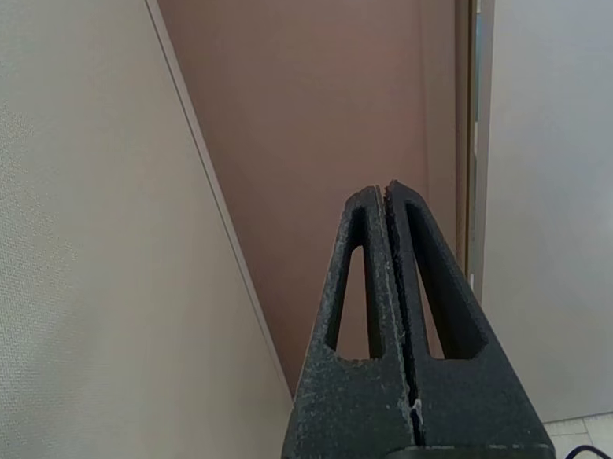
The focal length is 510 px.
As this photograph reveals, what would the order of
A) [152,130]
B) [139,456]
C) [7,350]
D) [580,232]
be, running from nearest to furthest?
[7,350], [139,456], [152,130], [580,232]

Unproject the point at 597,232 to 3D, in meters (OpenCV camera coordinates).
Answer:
(0.346, 0.003, 0.581)

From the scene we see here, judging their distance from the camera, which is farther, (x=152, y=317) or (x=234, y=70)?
(x=234, y=70)

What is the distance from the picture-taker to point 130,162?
15.11 inches

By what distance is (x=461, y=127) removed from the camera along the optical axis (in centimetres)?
54.6

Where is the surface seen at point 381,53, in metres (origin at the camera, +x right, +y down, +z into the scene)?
(0.085, -0.200, 0.568)

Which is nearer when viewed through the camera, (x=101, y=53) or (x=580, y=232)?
(x=101, y=53)

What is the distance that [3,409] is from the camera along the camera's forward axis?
0.776 feet

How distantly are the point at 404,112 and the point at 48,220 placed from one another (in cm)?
43.6

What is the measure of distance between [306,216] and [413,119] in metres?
0.200

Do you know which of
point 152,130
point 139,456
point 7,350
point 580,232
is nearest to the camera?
point 7,350

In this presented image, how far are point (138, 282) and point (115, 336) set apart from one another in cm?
5.0

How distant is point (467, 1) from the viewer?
466 millimetres

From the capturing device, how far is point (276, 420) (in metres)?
0.695

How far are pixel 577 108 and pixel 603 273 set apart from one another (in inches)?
9.54

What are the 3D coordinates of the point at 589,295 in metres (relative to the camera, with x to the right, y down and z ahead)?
(0.371, 0.086, 0.642)

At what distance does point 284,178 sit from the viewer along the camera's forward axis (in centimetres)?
67.6

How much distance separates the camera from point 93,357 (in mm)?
308

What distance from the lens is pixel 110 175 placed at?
13.93 inches

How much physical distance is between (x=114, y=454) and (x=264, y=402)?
1.174ft

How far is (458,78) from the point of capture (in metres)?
0.532

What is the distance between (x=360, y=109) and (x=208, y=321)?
303mm

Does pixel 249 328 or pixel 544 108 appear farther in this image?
pixel 249 328
